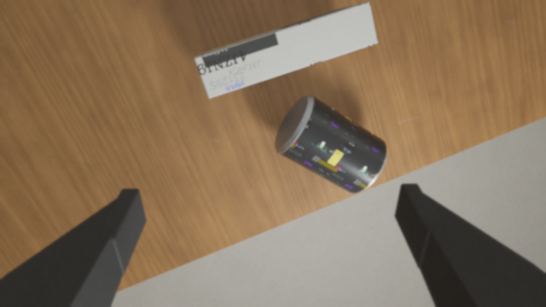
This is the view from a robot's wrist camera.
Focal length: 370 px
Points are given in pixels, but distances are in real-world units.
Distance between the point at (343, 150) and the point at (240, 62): 15 cm
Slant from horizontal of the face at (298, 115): 90 deg
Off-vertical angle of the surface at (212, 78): 90 deg
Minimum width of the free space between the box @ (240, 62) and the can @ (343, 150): 4 cm
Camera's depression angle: 71 deg
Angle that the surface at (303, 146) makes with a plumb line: 71 deg
